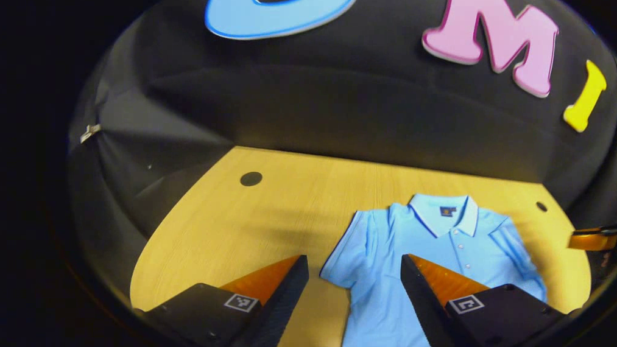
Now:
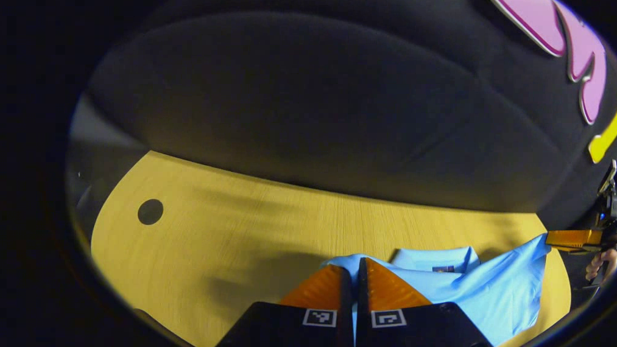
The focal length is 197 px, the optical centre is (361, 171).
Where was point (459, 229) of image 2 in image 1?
[461, 187]
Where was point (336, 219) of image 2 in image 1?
[376, 178]
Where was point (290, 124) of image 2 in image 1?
[350, 121]
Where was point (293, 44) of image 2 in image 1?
[350, 85]
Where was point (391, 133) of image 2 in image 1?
[399, 122]
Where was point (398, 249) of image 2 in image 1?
[414, 194]
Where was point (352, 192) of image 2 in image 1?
[385, 163]
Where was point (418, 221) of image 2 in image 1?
[430, 181]
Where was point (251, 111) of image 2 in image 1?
[330, 115]
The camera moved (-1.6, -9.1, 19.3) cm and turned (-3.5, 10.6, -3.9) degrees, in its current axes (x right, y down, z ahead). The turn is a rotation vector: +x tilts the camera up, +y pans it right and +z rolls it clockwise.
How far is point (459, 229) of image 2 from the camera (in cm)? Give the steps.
Match in image 1: (461, 187)
Lens distortion: too large to triangulate
Depth by eye: about 32.6 cm
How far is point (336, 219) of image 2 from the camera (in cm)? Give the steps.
Match in image 1: (376, 178)
Lens distortion: too large to triangulate
Depth by eye: about 27.8 cm
